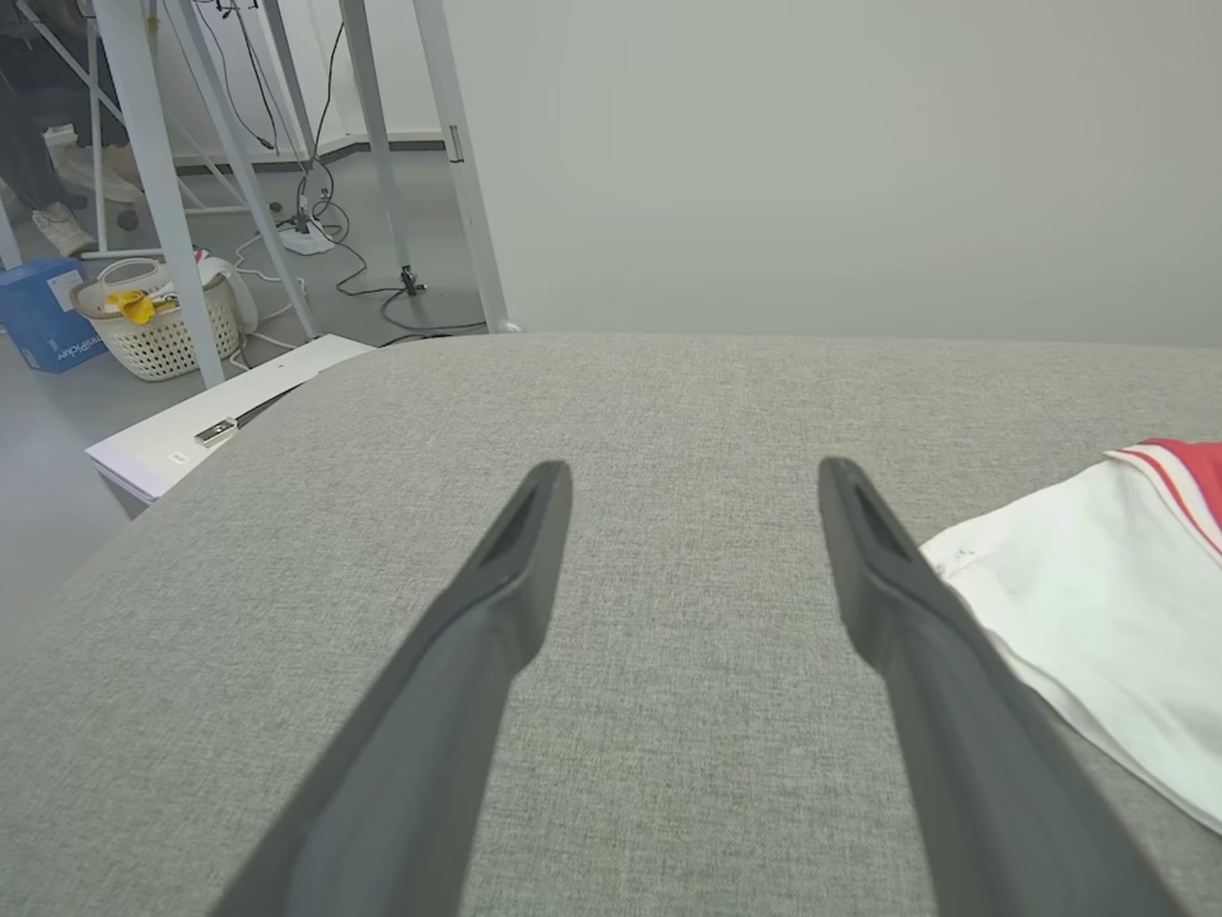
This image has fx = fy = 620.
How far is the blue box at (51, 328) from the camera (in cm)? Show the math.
Actual span ≈ 19.0 cm
Endpoints: (25, 262), (67, 368)
Span in the image = √((67 − 25)² + (368 − 262)²) = 114 px
Distance from the camera = focal length × actual span / span in the image = 620 × 19.0 / 114 = 103.3 cm
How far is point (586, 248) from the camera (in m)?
0.61
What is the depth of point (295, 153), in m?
1.90
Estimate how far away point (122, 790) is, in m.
0.17
